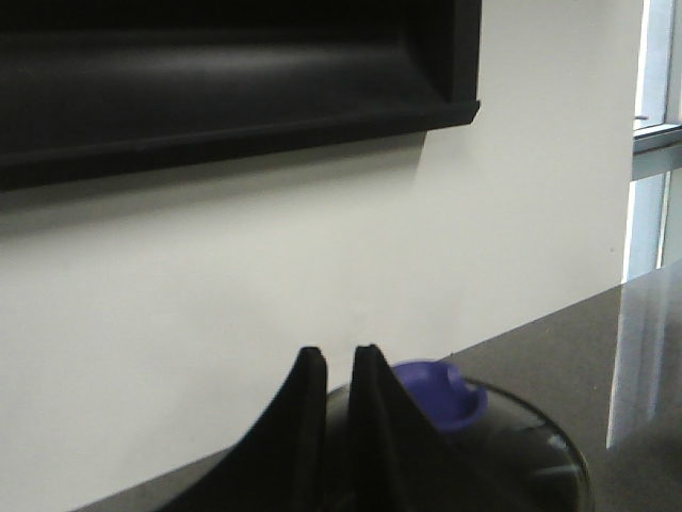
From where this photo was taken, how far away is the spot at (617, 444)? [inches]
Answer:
20.0 inches
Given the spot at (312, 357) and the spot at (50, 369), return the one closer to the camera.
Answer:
the spot at (312, 357)
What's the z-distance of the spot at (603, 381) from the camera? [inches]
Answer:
23.7 inches
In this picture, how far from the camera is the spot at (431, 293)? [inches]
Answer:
24.7 inches
